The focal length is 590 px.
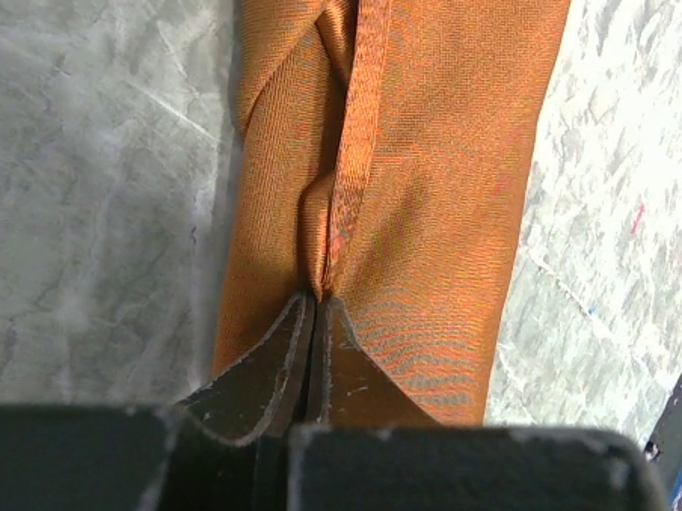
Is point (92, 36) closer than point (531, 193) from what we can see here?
Yes

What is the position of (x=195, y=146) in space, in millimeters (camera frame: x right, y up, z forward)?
(-31, 23, 127)

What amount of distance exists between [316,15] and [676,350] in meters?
0.299

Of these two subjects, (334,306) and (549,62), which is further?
(549,62)

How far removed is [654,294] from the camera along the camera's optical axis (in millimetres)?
287

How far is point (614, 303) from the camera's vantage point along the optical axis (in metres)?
0.264

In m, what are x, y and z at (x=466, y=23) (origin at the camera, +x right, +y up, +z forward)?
(0.030, 0.056, 0.140)

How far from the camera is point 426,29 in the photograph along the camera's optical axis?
13.5cm

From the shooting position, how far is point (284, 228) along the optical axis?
0.434 ft

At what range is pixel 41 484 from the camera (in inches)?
1.23

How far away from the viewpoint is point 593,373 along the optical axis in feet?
0.884

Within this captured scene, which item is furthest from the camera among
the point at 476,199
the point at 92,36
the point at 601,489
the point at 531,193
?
the point at 531,193

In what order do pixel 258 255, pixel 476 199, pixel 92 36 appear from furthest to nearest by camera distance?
pixel 476 199, pixel 258 255, pixel 92 36

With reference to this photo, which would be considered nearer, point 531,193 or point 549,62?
point 549,62

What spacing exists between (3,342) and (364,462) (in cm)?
10.6

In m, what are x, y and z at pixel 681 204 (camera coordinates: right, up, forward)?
(0.163, 0.025, 0.280)

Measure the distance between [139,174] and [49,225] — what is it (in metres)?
0.020

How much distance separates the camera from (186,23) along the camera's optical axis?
119 millimetres

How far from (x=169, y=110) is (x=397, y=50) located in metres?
0.052

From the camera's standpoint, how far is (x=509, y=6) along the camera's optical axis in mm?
143

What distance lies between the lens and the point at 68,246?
0.383 ft

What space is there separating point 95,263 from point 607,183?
0.641 feet
